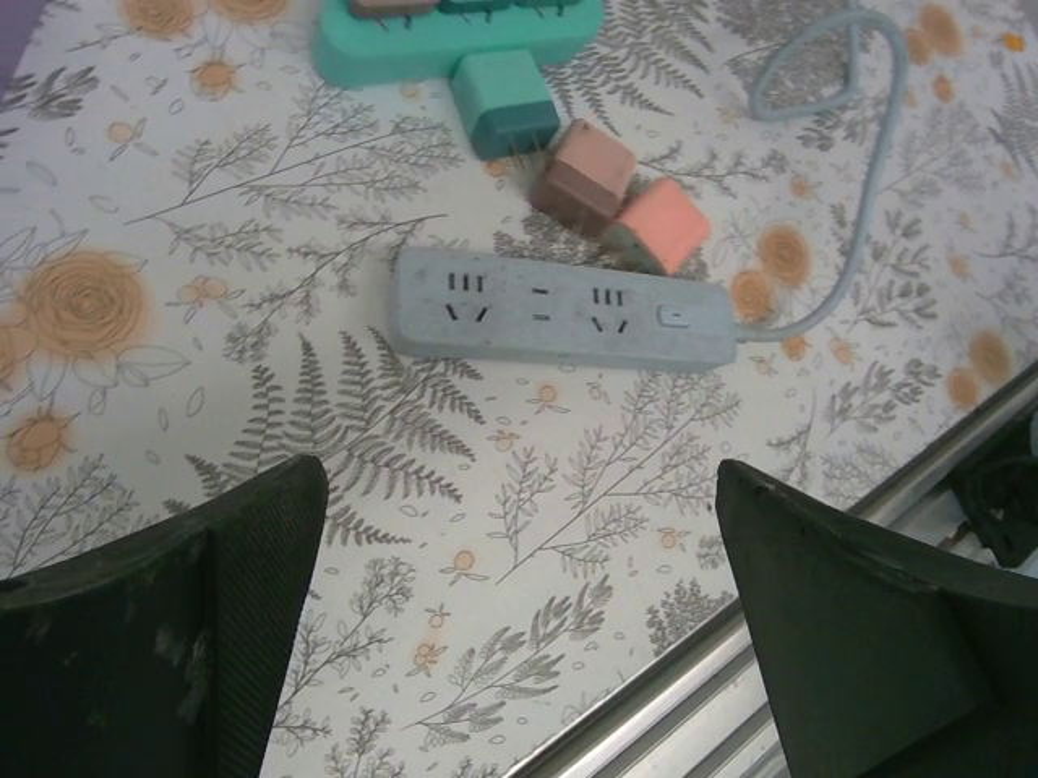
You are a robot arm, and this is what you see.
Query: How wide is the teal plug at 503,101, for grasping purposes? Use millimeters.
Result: About 45 mm.
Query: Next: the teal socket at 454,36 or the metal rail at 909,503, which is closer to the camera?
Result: The teal socket.
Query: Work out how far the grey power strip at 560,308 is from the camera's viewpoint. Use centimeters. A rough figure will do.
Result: About 29 cm.
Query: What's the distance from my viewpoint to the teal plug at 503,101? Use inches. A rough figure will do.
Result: About 12 in.
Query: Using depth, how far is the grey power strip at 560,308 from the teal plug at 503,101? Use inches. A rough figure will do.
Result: About 4 in.
